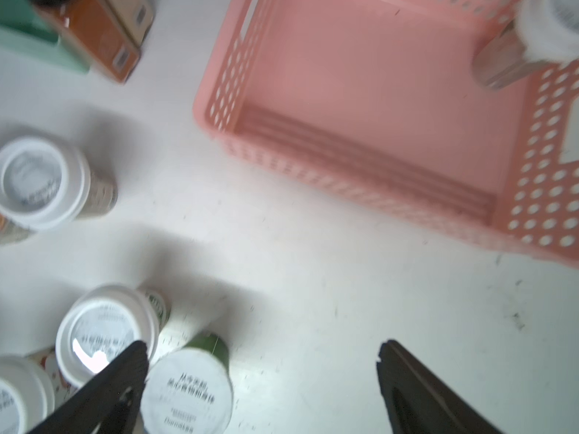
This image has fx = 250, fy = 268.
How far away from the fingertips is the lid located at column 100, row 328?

The fingertips are 16.1 cm from the lid located at column 100, row 328.

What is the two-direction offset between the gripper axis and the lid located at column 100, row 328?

In the end effector's frame, pointing the fingers straight at the lid located at column 100, row 328 calls for a shift of 12.5 cm left and 7.2 cm down.

